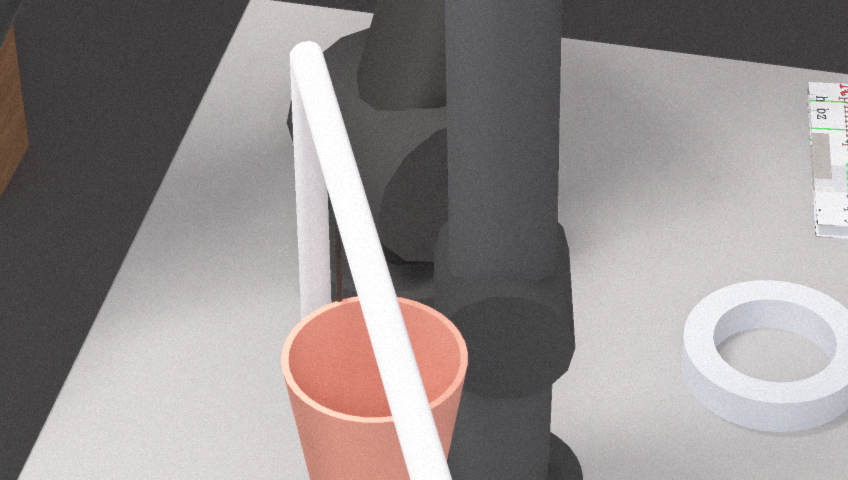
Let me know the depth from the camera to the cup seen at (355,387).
~1.10 m.
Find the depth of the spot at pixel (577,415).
~1.51 m.
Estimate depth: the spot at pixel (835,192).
~1.66 m.
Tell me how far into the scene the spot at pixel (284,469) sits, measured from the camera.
~1.48 m.
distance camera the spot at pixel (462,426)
~1.38 m.
